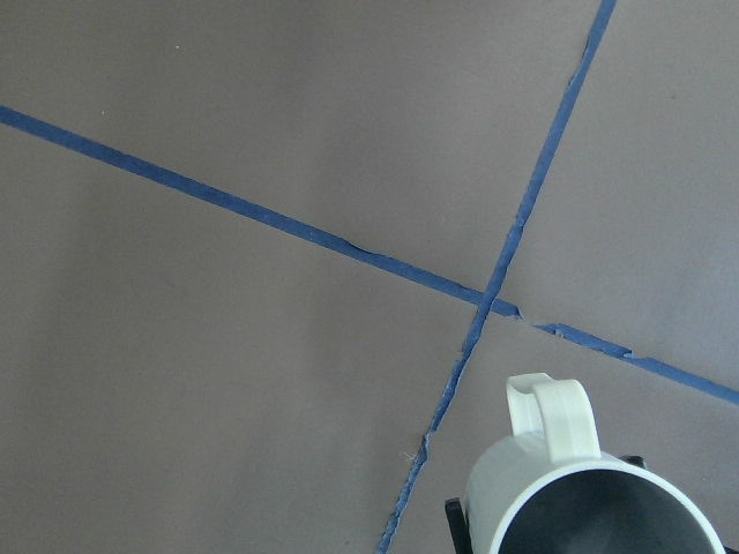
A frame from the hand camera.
the depth at the surface at column 606, row 197 in mm? No need to be exact. Answer: 392
What depth does the camera see the surface at column 338, row 503 at in mm? No need to be exact. Answer: 393
Of the two, the surface at column 575, row 156 and the surface at column 523, row 382, which one is farther back? Answer: surface at column 575, row 156
Tell me how far it is between the surface at column 656, row 89 and the surface at column 575, row 156. Use mm. No need to be exact. Answer: 77
Let me know the depth of the surface at column 591, row 210. Use mm. No need to be exact. Answer: 391
Give me the depth of the surface at column 656, row 89. Use mm. No need to be exact. Answer: 386
